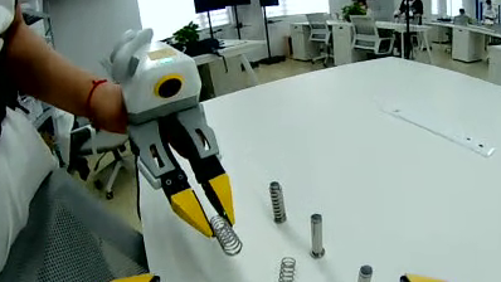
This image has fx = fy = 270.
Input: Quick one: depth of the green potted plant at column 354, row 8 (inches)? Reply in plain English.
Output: The green potted plant at column 354, row 8 sits 149.9 inches from the camera.
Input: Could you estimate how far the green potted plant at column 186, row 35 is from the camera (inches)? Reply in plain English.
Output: The camera is separated from the green potted plant at column 186, row 35 by 108.6 inches.
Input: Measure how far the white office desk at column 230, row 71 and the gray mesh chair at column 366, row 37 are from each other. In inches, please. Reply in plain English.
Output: Measured point to point, the white office desk at column 230, row 71 and the gray mesh chair at column 366, row 37 are 79.4 inches apart.
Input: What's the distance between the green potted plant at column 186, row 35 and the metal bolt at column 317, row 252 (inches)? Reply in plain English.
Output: In the real scene, the green potted plant at column 186, row 35 and the metal bolt at column 317, row 252 are separated by 122.8 inches, point to point.
